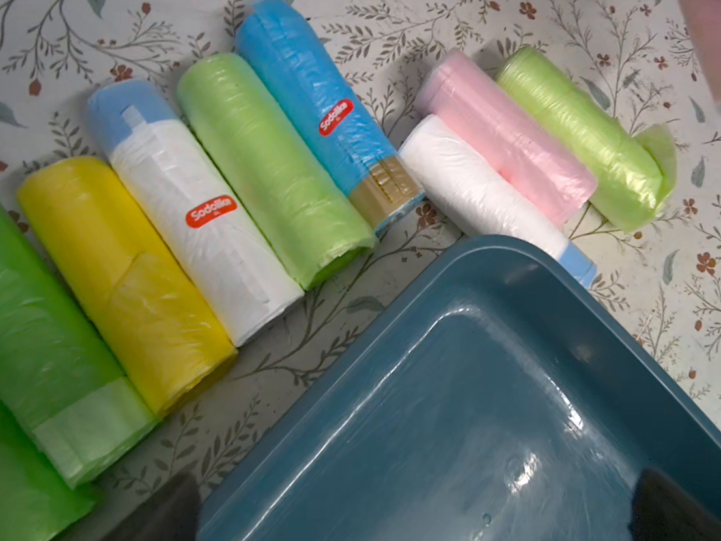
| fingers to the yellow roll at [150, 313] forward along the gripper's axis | 114 millimetres |
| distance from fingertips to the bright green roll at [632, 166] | 276 millimetres |
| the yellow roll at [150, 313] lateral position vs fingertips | 127 millimetres left |
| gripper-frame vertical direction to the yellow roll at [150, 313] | down |
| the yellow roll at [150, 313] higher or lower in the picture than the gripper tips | higher |
